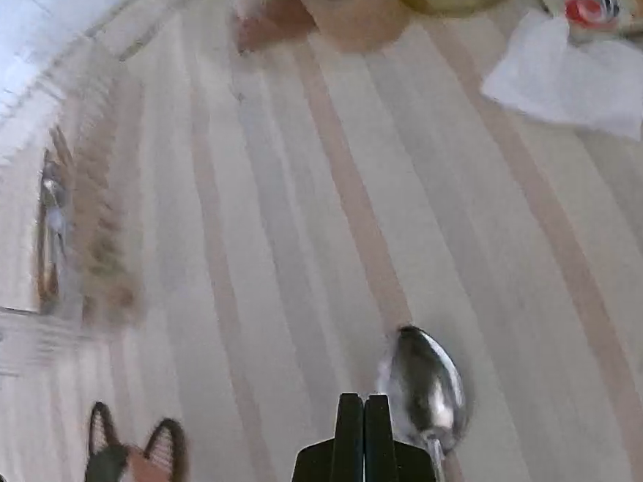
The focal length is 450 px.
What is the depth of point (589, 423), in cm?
16.1
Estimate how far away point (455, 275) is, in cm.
19.5
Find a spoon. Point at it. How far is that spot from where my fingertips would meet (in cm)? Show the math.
Where the fingertips would meet: at (371, 416), depth ≈ 12.9 cm
Spoon: at (420, 381), depth ≈ 18.2 cm
Forward = object depth − fingertip depth = 18.2 − 12.9 = 5.3 cm
Right of the fingertips ≈ 2.1 cm
Down from the fingertips ≈ 0.0 cm
Straight-line distance = √(forward² + right² + down²) = √(5.3² + 2.1² + 0.0²) = 5.7 cm
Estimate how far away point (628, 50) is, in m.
0.181
